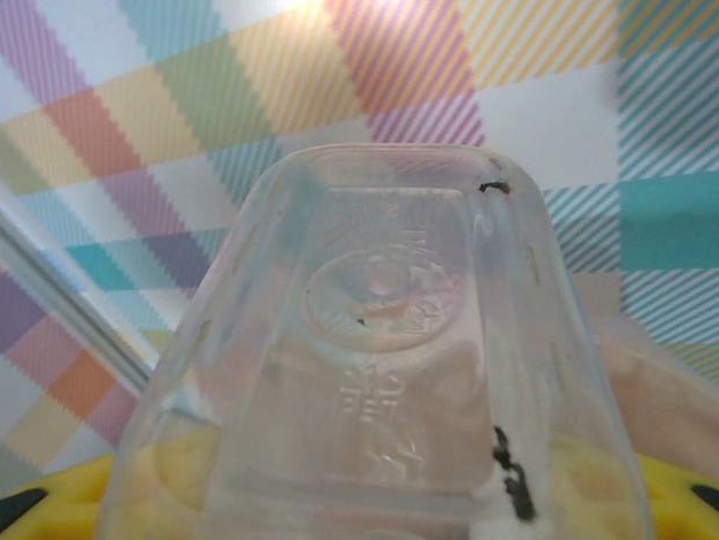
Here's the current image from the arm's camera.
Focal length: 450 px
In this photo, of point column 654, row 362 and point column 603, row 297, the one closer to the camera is point column 654, row 362.
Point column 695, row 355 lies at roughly 16.0 inches from the camera.
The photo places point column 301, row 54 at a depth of 13.4 inches.
